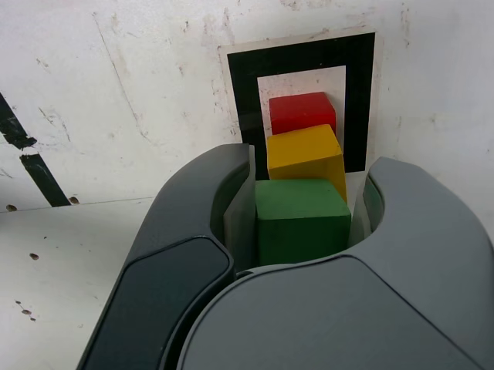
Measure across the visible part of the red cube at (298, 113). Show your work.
Real size ≈ 4.1 cm
Endpoints: (270, 114), (335, 112)
Apparent size = √((335 − 270)² + (114 − 112)²) = 65 px
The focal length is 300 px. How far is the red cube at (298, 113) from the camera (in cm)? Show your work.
Depth = focal length × real size / apparent size = 300 × 4.1 / 65 = 18.9 cm
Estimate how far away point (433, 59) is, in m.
0.202
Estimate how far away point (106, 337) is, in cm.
5.9
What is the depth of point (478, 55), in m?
0.200
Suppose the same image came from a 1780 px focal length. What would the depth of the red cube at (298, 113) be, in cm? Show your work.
Depth = focal length × real size / apparent size = 1780 × 4.1 / 65 = 112.3 cm
